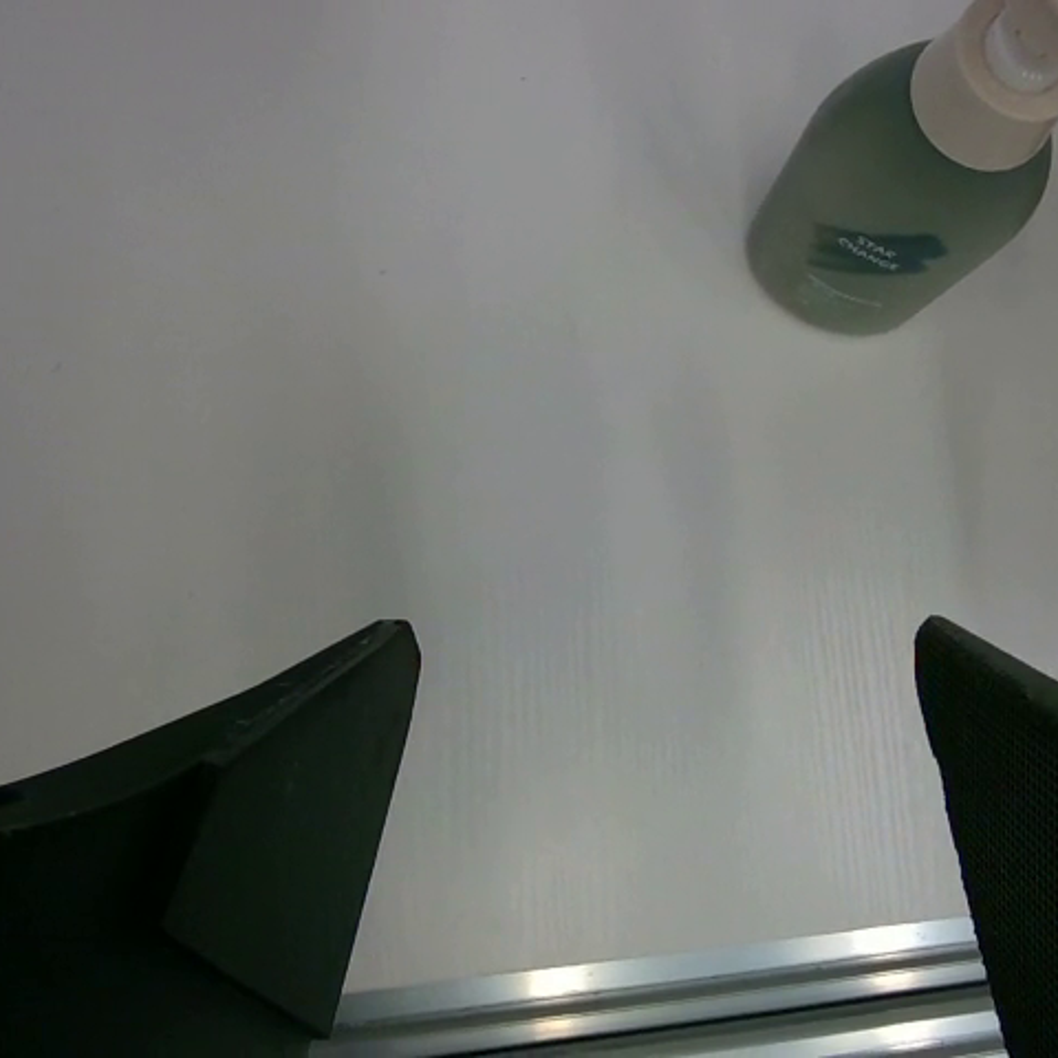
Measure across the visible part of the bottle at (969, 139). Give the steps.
Actual span ≈ 7.0 cm
Endpoints: (873, 64), (1040, 194)
Span in pixels = √((1040 − 873)² + (194 − 64)²) = 212 px
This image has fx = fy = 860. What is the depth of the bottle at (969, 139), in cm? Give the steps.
Depth = focal length × actual span ÷ span in pixels = 860 × 7.0 ÷ 212 = 28.4 cm
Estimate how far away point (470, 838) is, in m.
0.35
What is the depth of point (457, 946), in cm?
34.9
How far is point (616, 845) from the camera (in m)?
0.36
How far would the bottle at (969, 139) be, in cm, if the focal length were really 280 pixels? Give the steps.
Depth = focal length × actual span ÷ span in pixels = 280 × 7.0 ÷ 212 = 9.2 cm
